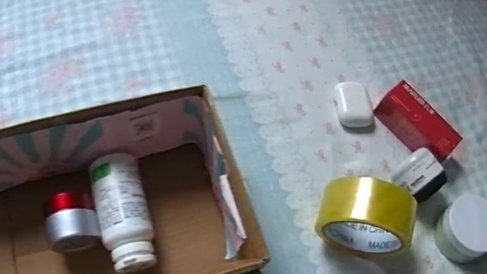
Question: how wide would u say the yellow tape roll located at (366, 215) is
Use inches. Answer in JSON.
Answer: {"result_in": 3.5}

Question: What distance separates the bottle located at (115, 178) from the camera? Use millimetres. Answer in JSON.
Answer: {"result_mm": 373}

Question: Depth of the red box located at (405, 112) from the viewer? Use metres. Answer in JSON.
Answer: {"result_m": 0.470}

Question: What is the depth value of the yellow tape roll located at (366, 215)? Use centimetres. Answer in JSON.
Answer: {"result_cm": 36.1}

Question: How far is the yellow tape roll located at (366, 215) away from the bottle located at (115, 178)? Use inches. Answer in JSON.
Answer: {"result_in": 8.9}

